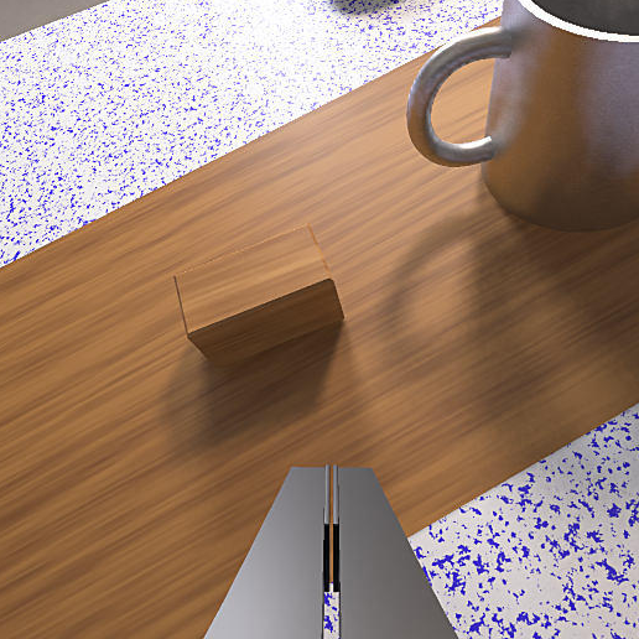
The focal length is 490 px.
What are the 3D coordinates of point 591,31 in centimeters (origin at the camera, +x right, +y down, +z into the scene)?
(8.1, -8.6, 14.5)

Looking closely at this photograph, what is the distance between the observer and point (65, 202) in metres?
0.29

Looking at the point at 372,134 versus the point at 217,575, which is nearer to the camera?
the point at 217,575

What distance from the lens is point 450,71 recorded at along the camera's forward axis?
0.18m

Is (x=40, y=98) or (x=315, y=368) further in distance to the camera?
(x=40, y=98)

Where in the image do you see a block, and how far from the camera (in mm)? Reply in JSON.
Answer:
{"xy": [258, 297], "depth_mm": 189}

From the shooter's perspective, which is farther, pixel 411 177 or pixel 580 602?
pixel 411 177

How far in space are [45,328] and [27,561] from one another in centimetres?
10.7

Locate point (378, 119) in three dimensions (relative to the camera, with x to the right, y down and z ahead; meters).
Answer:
(0.032, -0.110, 0.270)

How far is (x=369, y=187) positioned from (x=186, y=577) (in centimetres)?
19.1

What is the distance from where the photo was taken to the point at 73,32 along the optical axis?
373mm

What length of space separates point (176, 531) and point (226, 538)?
0.066ft

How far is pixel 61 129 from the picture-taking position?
1.047 ft

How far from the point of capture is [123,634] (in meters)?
0.17

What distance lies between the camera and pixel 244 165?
10.71 inches

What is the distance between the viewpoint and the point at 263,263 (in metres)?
0.20

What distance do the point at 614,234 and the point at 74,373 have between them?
0.25m

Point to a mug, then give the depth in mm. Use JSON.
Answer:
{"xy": [565, 100], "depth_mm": 165}

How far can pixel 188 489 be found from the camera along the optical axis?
0.19 metres
